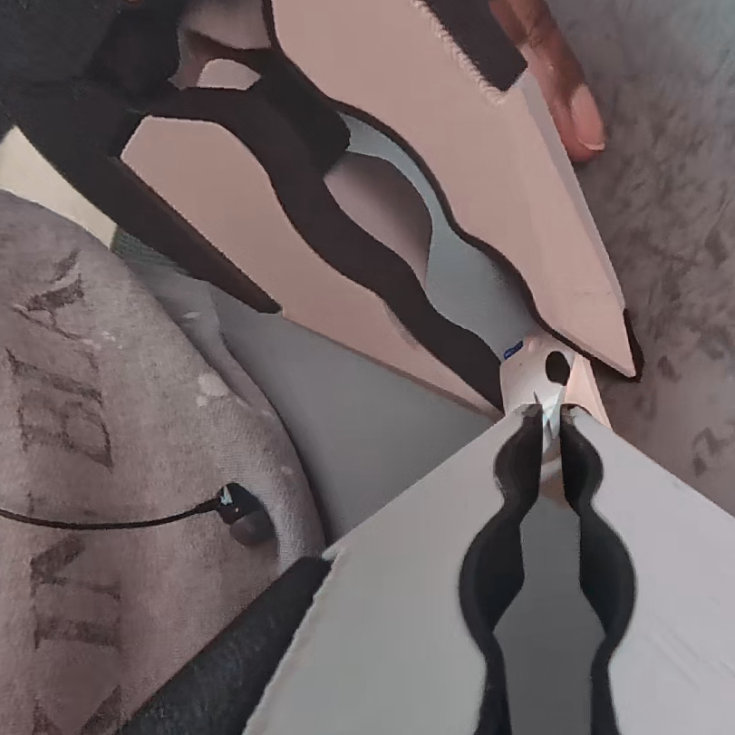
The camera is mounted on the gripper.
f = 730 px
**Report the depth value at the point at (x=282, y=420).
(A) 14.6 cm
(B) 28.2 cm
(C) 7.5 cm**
B

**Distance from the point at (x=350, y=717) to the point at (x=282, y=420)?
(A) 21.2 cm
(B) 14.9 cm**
A

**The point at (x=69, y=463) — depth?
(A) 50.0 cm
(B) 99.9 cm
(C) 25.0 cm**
C

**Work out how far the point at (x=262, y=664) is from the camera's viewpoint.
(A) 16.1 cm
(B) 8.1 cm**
B

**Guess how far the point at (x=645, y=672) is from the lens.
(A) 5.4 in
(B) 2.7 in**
B

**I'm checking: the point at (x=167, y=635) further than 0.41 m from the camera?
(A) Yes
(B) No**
B

